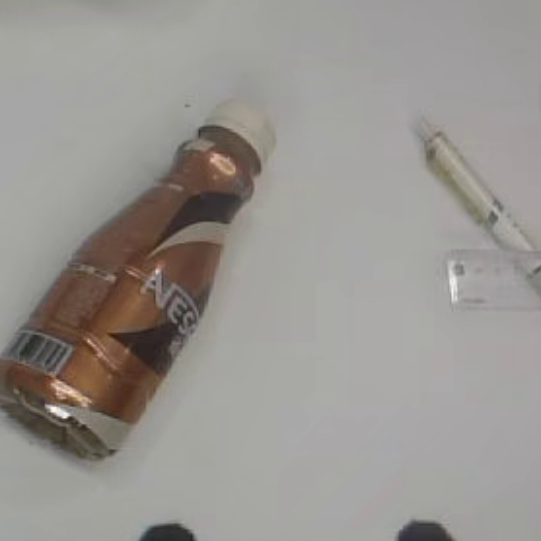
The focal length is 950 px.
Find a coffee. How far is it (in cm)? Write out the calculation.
Pixel: (135, 281)
Edges: (36, 437), (254, 110)
Size in pixels = √((254 − 36)² + (437 − 110)²) = 393 px
True size ≈ 16.6 cm
Depth = focal length × true size ÷ size in pixels = 950 × 16.6 ÷ 393 = 40.1 cm
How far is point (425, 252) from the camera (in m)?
0.462
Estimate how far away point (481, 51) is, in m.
0.503
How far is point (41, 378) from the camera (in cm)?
34.9
